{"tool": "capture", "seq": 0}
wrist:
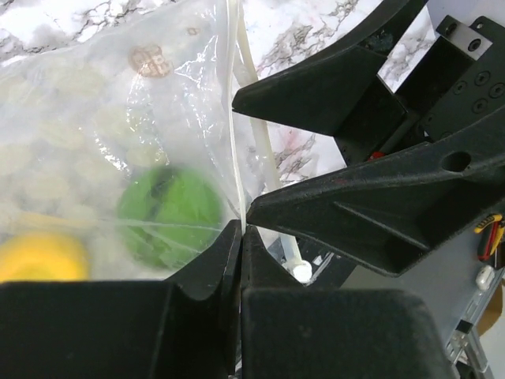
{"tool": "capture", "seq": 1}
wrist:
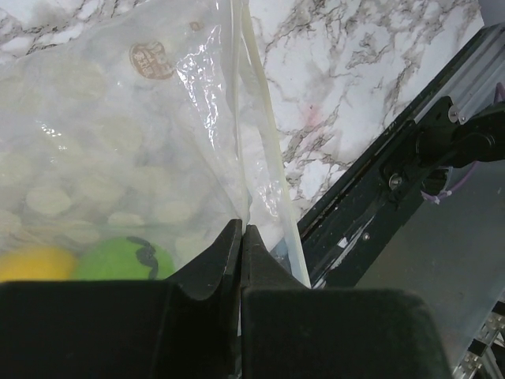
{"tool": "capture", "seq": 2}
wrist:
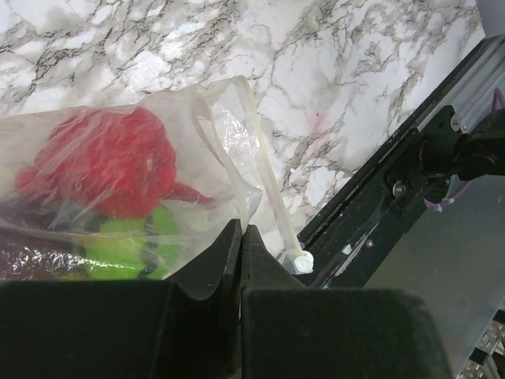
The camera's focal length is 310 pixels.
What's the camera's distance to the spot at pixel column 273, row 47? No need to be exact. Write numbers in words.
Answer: three hundred sixty-two millimetres
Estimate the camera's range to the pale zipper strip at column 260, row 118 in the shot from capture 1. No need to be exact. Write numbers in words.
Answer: three hundred sixty-three millimetres
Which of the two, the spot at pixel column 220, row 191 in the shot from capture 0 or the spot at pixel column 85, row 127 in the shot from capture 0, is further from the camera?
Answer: the spot at pixel column 220, row 191 in the shot from capture 0
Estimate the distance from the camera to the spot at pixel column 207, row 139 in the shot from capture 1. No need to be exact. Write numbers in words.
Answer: three hundred twenty-eight millimetres
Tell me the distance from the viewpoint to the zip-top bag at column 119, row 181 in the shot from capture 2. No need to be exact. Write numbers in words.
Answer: two hundred forty-eight millimetres
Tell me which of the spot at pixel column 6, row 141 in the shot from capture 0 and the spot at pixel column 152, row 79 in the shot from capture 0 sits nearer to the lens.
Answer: the spot at pixel column 6, row 141 in the shot from capture 0
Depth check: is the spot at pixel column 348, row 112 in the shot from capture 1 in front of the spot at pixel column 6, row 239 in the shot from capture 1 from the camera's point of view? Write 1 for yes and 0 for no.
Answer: 0
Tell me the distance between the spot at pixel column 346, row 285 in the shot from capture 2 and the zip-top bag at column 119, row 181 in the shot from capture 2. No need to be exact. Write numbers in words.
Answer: three hundred fifty-five millimetres
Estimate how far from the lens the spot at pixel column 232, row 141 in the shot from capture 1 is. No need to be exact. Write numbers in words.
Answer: three hundred forty-three millimetres
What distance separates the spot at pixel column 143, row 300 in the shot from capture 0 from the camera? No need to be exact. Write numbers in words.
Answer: thirty-two millimetres
